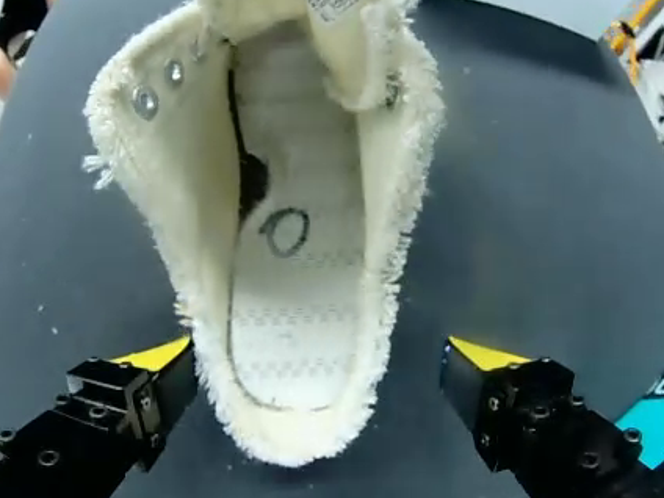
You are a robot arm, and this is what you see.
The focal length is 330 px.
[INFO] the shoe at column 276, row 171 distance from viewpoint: 16.4 centimetres
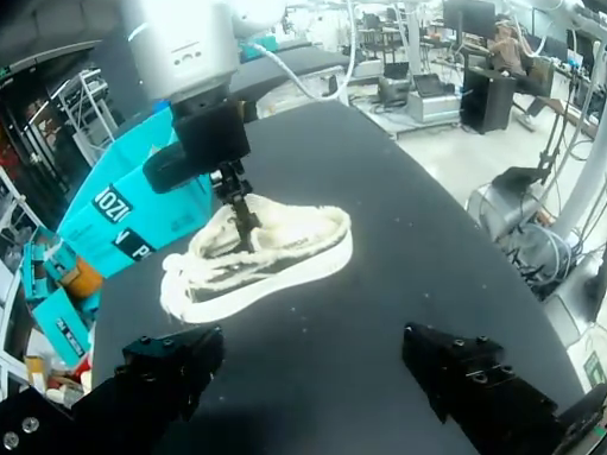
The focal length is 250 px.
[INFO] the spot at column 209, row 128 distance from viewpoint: 20.1 centimetres
